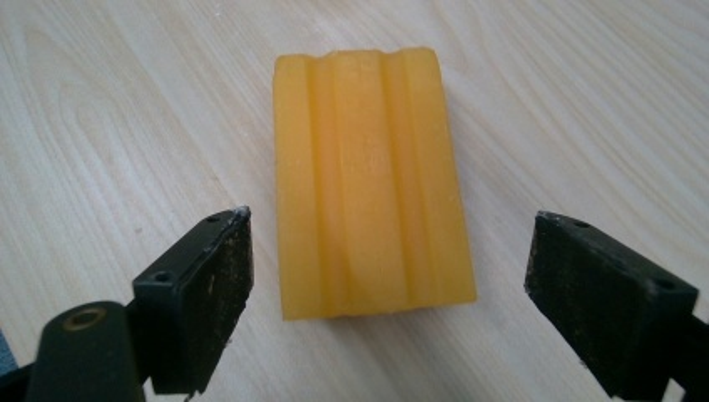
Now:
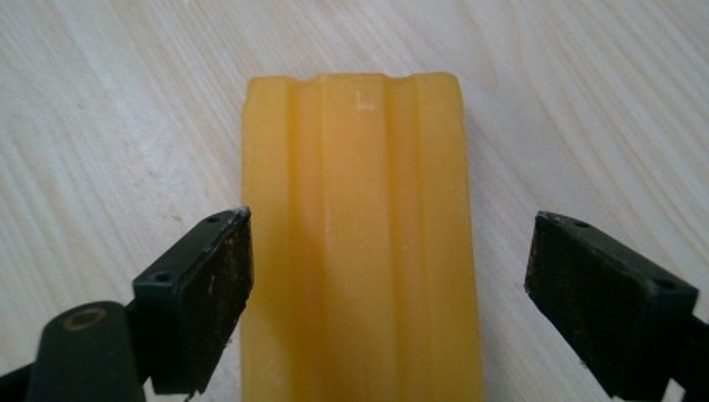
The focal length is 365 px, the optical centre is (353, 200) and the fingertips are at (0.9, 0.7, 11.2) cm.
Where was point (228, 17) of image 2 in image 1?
[251, 24]
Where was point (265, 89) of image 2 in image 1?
[288, 66]
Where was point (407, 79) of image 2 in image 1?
[396, 54]
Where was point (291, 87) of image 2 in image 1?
[309, 64]
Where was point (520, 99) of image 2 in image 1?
[487, 76]
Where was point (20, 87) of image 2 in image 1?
[86, 84]
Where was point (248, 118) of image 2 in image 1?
[276, 92]
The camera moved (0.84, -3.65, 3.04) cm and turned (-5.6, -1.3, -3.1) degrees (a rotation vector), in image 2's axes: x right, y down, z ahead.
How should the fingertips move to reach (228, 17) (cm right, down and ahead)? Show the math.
In image 1: (251, 24)
Lens distortion: small
Corrected for the turn = (251, 24) rotated by (5.6, 1.3, 3.1) degrees = (266, -26)
Disparity in y = -26 - 17 = -43 px
Pixels from centre = -26 - 200 = -226 px
Depth = (focal length * move down - pixels from centre * move ahead) / disparity = (365 * (-3.65) - (-226) * 3.04) / (-43) = (-1332.25 - (-687.04)) / (-43) = -645.21 / (-43) = 15.0 cm
Right of the camera = (x - centre x) * depth / focal length = (228 - 353) * 15.0 / 365 = -5.1 cm
Down from the camera = (y - centre y) * depth / focal length = (17 - 200) * 15.0 / 365 = -7.5 cm
From the fingertips = (right, down, depth) - fingertips = (-5.1, -7.5, 15.0) - (0.9, 0.7, 11.2) = (-6.0, -8.2, 3.8) cm
Between the fingers? no
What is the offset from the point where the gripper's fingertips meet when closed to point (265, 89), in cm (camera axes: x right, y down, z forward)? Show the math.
In image 1: (288, 66)
Lens distortion: small
Corrected for the turn = (288, 66) rotated by (5.6, 1.3, 3.1) degrees = (303, 21)
Disparity in y = 21 - 89 = -68 px
Pixels from centre = 21 - 200 = -179 px
Depth = (focal length * move down - pixels from centre * move ahead) / disparity = (365 * (-3.65) - (-179) * 3.04) / (-68) = (-1332.25 - (-544.16)) / (-68) = -788.09 / (-68) = 11.6 cm
Right of the camera = (x - centre x) * depth / focal length = (265 - 353) * 11.6 / 365 = -2.8 cm
Down from the camera = (y - centre y) * depth / focal length = (89 - 200) * 11.6 / 365 = -3.5 cm
From the fingertips = (right, down, depth) - fingertips = (-2.8, -3.5, 11.6) - (0.9, 0.7, 11.2) = (-3.7, -4.2, 0.4) cm
Between the fingers? no
